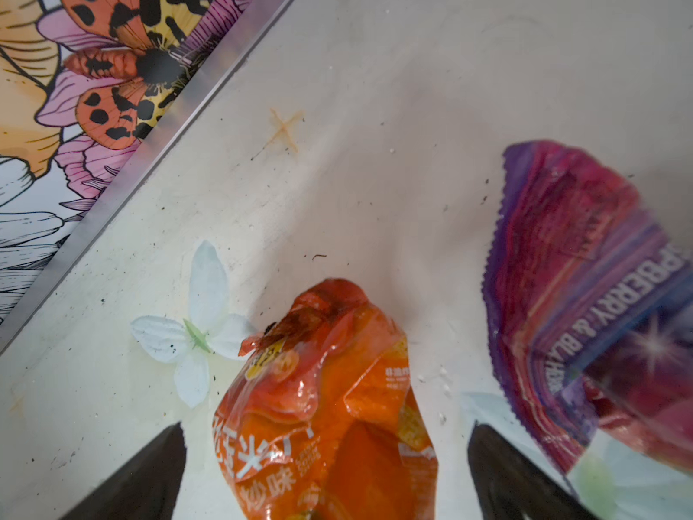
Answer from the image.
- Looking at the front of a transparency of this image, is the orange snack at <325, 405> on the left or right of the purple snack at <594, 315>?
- Left.
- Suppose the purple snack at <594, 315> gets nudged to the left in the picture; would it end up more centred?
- Yes.
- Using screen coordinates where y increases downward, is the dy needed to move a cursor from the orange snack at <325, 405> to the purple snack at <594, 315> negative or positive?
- Negative.
